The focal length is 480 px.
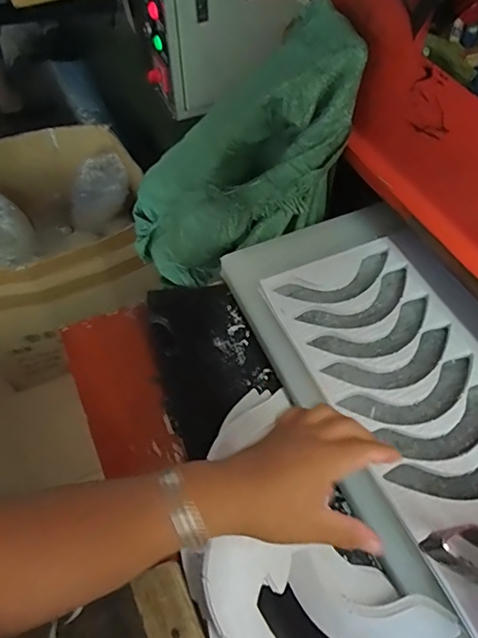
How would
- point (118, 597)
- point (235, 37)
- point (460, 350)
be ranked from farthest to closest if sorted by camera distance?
1. point (118, 597)
2. point (235, 37)
3. point (460, 350)

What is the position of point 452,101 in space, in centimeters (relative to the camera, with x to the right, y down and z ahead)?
(21.8, -22.2, 49.0)

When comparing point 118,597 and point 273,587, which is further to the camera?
point 118,597

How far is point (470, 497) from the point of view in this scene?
45.4 cm

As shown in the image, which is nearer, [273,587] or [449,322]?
[273,587]

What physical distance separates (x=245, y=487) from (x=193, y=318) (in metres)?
0.29

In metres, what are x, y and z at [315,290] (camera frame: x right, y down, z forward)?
(0.097, -0.035, 0.607)

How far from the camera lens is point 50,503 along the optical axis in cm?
33.6

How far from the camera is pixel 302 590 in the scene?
0.44 m

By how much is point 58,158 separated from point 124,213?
0.28 meters

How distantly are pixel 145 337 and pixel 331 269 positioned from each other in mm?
249

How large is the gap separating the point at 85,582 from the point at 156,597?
9.6cm

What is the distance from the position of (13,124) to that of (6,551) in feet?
7.94

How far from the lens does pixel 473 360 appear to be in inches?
21.28

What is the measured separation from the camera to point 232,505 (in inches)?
13.06

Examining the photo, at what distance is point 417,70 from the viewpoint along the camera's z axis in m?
0.51

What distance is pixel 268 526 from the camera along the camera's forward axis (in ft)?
1.09

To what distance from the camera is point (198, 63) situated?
101.1 centimetres

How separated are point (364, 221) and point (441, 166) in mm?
157

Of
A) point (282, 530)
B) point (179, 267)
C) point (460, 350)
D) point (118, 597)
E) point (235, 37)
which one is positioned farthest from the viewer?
point (118, 597)

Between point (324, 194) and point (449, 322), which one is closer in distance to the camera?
point (449, 322)

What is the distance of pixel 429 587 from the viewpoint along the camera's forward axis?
0.42 m

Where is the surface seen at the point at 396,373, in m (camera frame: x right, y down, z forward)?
(0.176, 0.061, 0.536)
